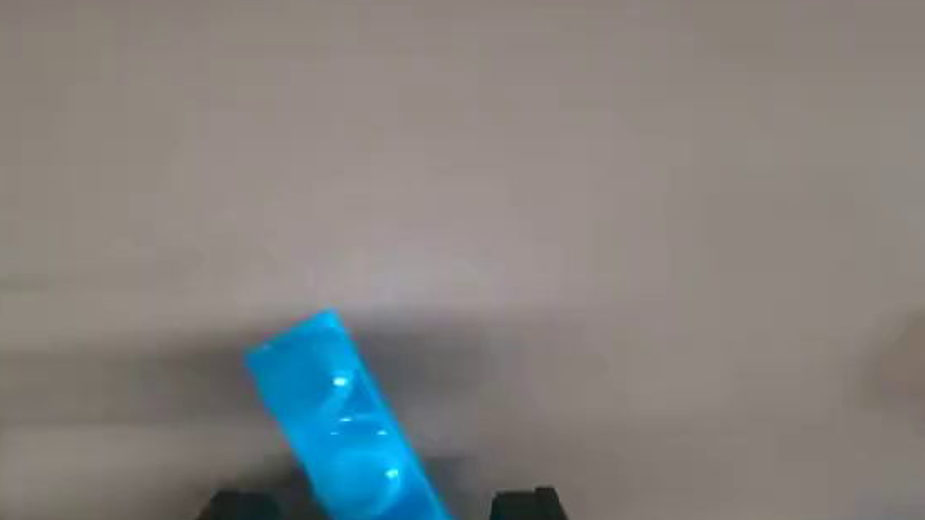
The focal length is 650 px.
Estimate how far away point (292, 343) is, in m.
0.190
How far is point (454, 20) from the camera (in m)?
0.251
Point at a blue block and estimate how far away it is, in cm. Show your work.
Position in the image: (358, 463)
Opposite edges: (314, 494), (410, 441)
Span in the image = √((410 - 314)² + (494 - 441)²) = 110 px
True span ≈ 3.2 cm
Distance from the camera = focal length · true span / span in the image = 650 · 3.2 / 110 = 18.9 cm
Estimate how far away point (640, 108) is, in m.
0.257
